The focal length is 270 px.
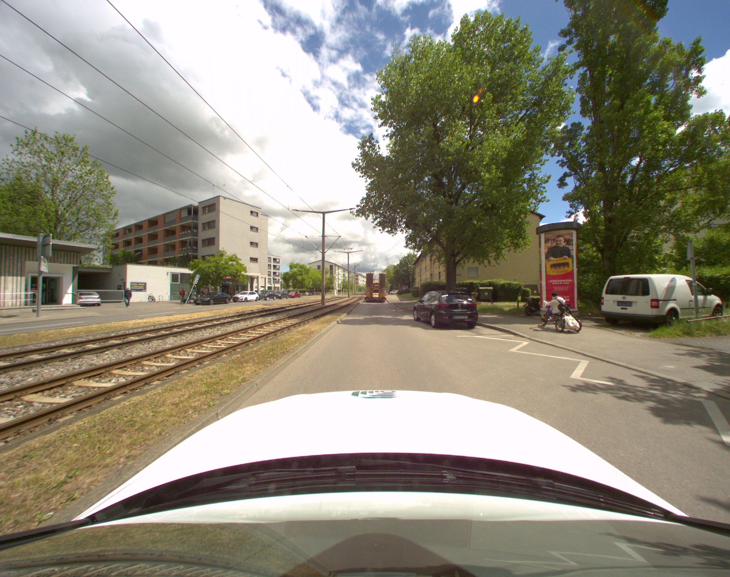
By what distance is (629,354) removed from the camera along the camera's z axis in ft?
19.8

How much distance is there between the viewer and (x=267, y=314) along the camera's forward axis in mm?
17661

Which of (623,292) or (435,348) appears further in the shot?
(623,292)

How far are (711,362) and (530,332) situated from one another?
3.91 m

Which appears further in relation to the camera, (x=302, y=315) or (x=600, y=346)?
(x=302, y=315)

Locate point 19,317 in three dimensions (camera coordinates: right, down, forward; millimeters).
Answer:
(-21254, 1808, 16555)

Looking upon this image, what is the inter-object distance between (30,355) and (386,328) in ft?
33.1

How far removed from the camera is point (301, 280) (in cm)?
6272

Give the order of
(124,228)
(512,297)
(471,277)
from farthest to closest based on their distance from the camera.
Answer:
(124,228) > (471,277) > (512,297)

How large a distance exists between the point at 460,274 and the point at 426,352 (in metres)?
29.2

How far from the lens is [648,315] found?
885 cm

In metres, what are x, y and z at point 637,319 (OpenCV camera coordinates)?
(8.86, 1.07, 9.04)

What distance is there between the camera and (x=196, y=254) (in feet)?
154

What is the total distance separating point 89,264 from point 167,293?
30.9 ft

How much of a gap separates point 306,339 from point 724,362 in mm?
9045

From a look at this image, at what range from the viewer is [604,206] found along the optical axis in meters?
13.3

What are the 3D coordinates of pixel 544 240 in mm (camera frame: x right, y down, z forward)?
(7857, -2040, 12278)

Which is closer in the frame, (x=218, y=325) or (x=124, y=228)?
(x=218, y=325)

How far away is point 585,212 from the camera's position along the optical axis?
13232mm

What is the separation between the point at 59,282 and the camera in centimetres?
2487

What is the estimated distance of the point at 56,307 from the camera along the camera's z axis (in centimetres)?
1936

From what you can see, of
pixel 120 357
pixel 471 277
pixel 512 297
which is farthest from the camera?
pixel 471 277

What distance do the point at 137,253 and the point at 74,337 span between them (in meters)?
62.5
